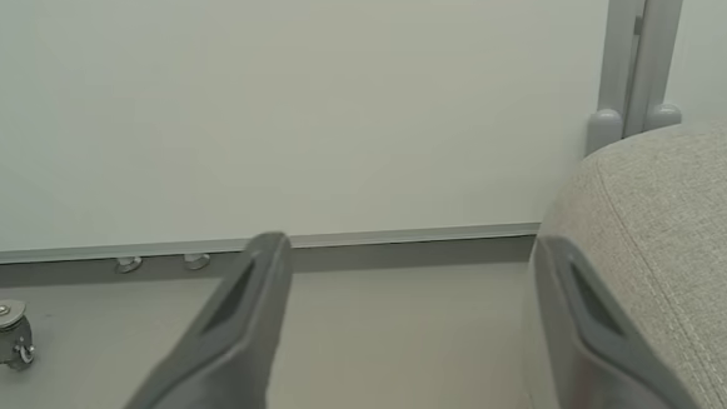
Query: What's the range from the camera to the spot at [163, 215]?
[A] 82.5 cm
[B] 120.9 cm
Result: [A] 82.5 cm
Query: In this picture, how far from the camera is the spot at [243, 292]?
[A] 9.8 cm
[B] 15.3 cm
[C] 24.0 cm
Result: [A] 9.8 cm
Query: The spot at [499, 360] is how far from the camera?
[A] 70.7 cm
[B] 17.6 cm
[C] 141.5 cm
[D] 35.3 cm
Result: [A] 70.7 cm
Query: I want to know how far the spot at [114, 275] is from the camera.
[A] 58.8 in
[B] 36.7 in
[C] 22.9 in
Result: [B] 36.7 in
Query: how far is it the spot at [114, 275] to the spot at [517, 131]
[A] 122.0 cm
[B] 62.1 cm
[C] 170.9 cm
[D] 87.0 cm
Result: [B] 62.1 cm
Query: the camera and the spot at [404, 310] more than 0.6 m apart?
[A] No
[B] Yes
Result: [B] Yes
